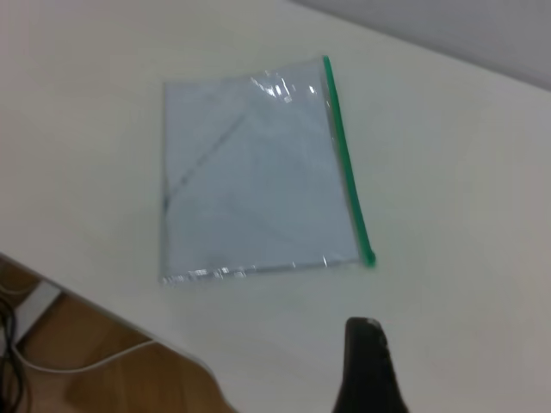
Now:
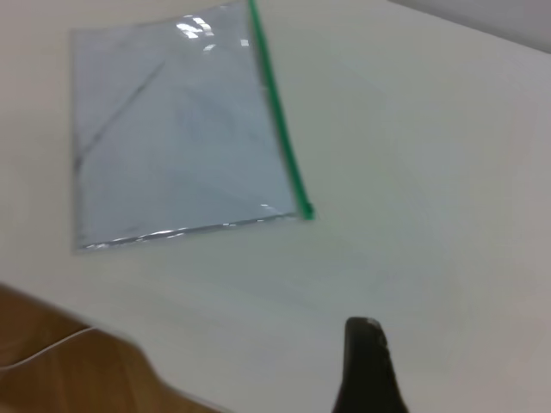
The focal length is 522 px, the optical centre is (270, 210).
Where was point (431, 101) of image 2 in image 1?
[493, 160]
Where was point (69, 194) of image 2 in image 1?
[158, 230]
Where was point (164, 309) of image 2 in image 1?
[234, 341]
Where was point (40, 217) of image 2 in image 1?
[133, 249]
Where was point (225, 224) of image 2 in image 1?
[293, 265]
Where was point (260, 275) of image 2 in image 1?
[321, 317]
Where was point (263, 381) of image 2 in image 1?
out of view
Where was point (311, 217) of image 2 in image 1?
[372, 264]
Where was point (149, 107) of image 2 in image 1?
[229, 154]
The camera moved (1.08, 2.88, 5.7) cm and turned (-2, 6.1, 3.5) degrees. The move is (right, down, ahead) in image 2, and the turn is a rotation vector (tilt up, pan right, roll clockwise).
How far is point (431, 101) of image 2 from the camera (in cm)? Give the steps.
Match in image 1: (493, 160)
Lens distortion: small
Without the rotation = (493, 160) rotated by (2, -6.1, -3.5) degrees = (427, 132)
Disparity in y = 132 - 101 = 31 px
Pixels from centre = 132 - 210 = -78 px
Depth = (focal length · move down - pixels from centre · move ahead) / disparity = (522 · 2.88 - (-78) · 5.7) / 31 = (1503.36 - (-444.6)) / 31 = 1947.96 / 31 = 62.8 cm
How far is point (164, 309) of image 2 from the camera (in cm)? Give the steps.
Match in image 1: (234, 341)
Lens distortion: small
Without the rotation = (234, 341) rotated by (2, -6.1, -3.5) degrees = (186, 327)
Disparity in x = 186 - 164 = 22 px
Pixels from centre = 186 - 270 = -84 px
Depth = (focal length · move right - pixels from centre · move ahead) / disparity = (522 · 1.08 - (-84) · 5.7) / 22 = (563.76 - (-478.8)) / 22 = 1042.56 / 22 = 47.4 cm
